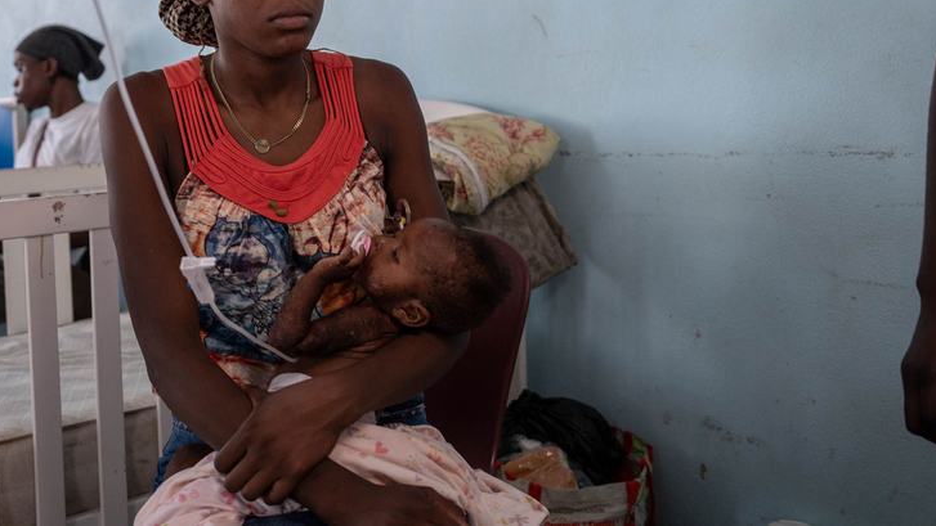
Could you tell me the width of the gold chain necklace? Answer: around 0.11 m
